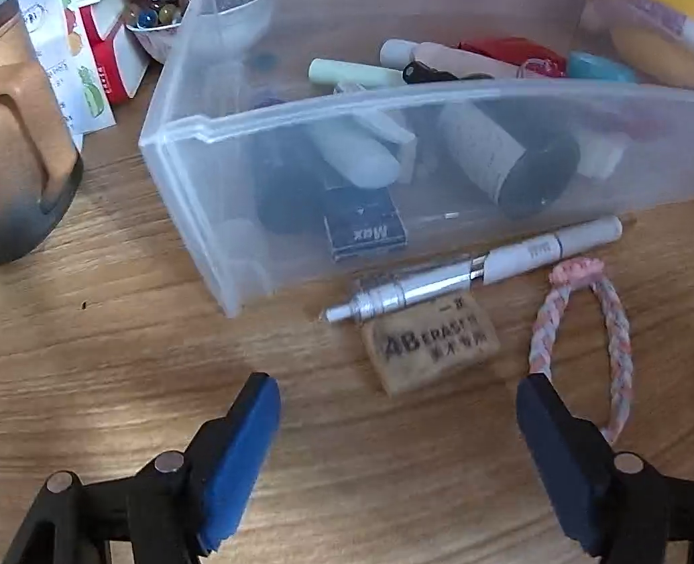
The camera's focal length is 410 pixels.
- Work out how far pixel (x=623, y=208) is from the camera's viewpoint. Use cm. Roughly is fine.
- 16 centimetres.
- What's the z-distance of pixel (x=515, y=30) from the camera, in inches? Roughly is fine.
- 9 inches.
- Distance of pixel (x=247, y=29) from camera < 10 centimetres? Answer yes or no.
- No.
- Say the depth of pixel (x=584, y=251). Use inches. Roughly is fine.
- 6 inches.
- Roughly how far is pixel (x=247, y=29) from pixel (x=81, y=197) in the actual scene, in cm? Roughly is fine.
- 13 centimetres.
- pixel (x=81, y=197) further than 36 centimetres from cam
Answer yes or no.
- No.
